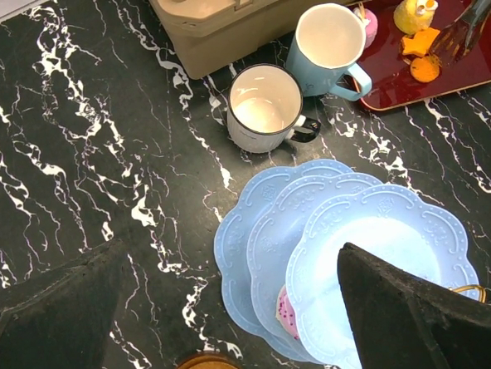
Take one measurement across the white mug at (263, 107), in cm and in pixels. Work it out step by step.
Actual span ≈ 9.0 cm
Edges: (227, 116), (301, 98)
Span in the image = √((301 - 227)² + (116 - 98)²) = 76 px
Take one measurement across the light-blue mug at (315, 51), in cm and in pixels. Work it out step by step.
Actual span ≈ 8.4 cm
Edges: (289, 51), (362, 51)
Span in the image = 362 - 289 = 73 px
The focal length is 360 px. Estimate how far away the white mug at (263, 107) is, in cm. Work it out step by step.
Distance = focal length · actual span / span in the image = 360 · 9.0 / 76 = 42.6 cm
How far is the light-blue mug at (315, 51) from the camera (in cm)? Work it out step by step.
Distance = focal length · actual span / span in the image = 360 · 8.4 / 73 = 41.4 cm
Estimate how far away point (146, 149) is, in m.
0.50
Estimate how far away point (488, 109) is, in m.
0.54
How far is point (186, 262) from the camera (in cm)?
48.6
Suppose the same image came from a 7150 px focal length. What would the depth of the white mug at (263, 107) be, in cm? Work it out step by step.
Distance = focal length · actual span / span in the image = 7150 · 9.0 / 76 = 846.7 cm
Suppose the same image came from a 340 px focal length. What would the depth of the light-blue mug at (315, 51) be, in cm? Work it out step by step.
Distance = focal length · actual span / span in the image = 340 · 8.4 / 73 = 39.1 cm
